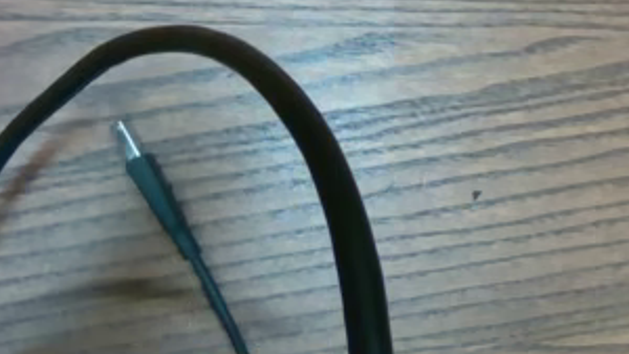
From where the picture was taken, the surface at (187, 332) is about 9.5 inches away.
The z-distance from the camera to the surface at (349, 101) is 9.9 inches.
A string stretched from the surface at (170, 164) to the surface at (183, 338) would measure 2.4 inches.
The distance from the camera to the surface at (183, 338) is 9.5 inches.
